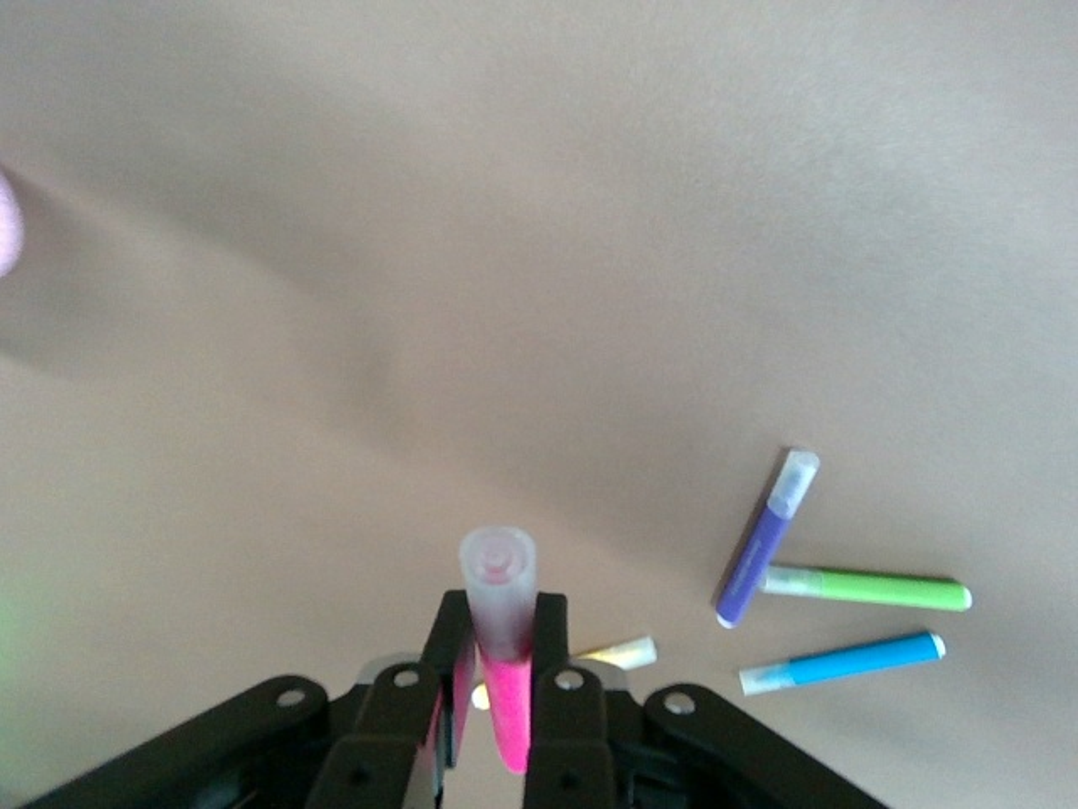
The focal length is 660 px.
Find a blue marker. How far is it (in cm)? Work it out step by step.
Location: (922, 648)
Opposite edges: (742, 681), (944, 643)
Apparent span = √((944 − 742)² + (681 − 643)²) = 206 px
True span ≈ 13.1 cm
Depth = focal length × true span / apparent span = 660 × 13.1 / 206 = 42.0 cm
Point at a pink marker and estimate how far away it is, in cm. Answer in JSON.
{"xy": [496, 555], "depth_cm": 13.3}
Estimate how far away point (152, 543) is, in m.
0.371
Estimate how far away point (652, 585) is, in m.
0.393
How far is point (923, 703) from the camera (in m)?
0.468
